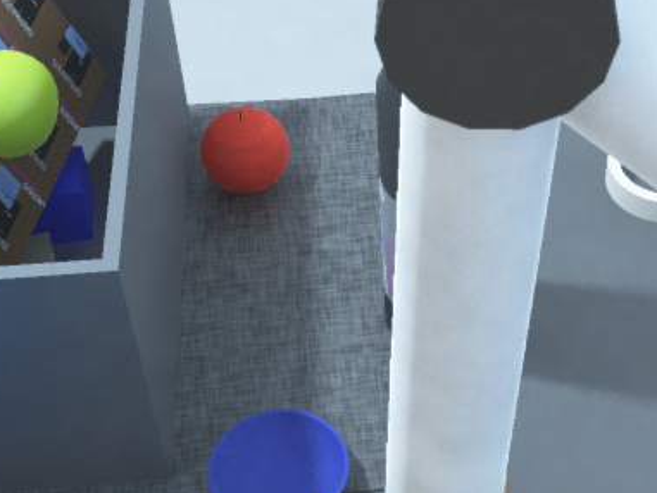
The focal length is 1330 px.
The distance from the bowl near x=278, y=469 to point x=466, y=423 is 52 centimetres.
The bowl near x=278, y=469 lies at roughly 94 centimetres from the camera.
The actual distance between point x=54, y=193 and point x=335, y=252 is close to 23 centimetres.
